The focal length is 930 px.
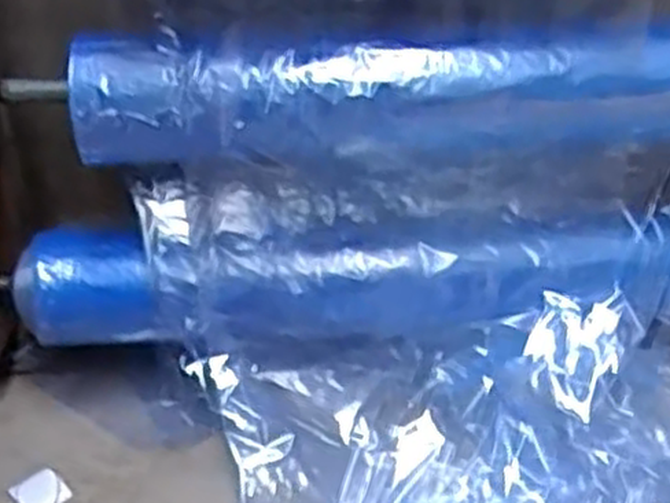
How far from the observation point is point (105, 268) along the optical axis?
1788 millimetres

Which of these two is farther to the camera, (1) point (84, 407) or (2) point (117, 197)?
(2) point (117, 197)

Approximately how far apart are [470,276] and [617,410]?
0.37m

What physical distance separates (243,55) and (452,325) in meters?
0.65

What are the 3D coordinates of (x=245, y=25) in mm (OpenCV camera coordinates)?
(-146, -366, 1519)

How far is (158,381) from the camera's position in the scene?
75.86 inches

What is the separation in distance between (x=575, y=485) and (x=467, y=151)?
622 millimetres

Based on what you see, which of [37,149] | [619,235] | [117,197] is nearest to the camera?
[619,235]

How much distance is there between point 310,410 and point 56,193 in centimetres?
88.3

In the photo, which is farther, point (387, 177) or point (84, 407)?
point (84, 407)

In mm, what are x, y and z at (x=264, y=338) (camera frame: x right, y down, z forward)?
(-132, 163, 1746)

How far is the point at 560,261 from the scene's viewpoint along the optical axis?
1798mm

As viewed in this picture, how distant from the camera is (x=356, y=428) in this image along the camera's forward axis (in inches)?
71.08

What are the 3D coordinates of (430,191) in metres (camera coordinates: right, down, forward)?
(0.185, -0.116, 1.801)

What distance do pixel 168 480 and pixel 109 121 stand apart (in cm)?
65.2

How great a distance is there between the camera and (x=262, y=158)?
5.330 ft

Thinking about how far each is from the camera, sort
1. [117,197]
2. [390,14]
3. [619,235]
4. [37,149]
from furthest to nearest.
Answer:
[117,197], [37,149], [619,235], [390,14]

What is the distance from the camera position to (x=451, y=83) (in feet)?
5.17

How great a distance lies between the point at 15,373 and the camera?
6.512 ft

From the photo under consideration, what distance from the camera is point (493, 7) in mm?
1554

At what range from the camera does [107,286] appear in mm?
1786

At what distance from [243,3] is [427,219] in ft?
1.80

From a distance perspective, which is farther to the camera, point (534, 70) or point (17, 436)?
point (17, 436)
